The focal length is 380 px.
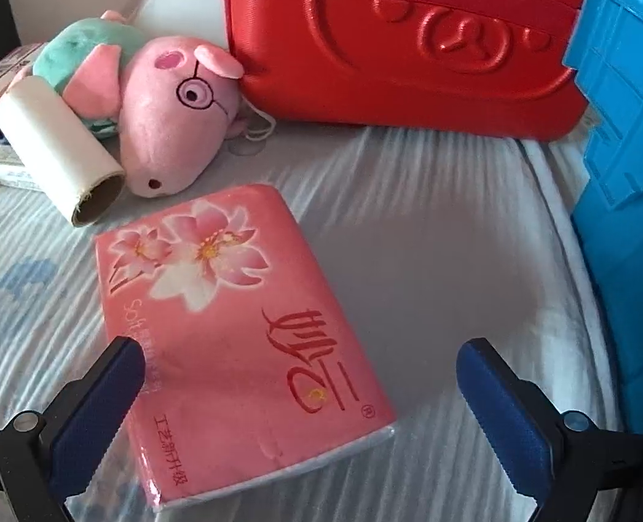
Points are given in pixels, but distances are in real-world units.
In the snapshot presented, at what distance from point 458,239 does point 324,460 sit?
0.160 metres

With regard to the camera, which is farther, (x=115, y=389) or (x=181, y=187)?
(x=181, y=187)

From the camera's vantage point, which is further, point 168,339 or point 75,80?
point 75,80

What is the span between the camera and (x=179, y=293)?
0.130 meters

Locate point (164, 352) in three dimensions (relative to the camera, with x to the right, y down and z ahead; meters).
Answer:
(-0.052, 0.032, 0.118)

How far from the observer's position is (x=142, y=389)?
11.0 cm

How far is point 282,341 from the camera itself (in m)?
0.124

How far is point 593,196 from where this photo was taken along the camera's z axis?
0.204 m

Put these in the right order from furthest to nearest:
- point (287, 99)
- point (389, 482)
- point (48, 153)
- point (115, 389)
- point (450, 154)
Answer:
point (450, 154) → point (287, 99) → point (48, 153) → point (389, 482) → point (115, 389)

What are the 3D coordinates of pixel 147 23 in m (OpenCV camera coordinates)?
(-0.181, -0.247, 0.309)

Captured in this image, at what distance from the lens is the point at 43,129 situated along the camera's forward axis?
16.7 cm

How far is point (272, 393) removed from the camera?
11.5 centimetres

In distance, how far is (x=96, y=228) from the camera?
202 millimetres

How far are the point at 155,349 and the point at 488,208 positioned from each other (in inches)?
8.63

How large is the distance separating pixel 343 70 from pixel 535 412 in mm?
208

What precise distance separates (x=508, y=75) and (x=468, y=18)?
5.4 cm

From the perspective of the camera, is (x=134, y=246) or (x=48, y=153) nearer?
(x=134, y=246)

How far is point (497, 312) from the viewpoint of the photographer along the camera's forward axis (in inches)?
7.65

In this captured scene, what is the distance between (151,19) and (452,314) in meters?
0.387

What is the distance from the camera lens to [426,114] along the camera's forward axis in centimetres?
24.8

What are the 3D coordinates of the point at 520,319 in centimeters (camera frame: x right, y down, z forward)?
(11.2, 3.5, 19.2)

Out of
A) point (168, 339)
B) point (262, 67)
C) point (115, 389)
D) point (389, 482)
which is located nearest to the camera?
point (115, 389)

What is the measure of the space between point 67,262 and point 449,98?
267mm
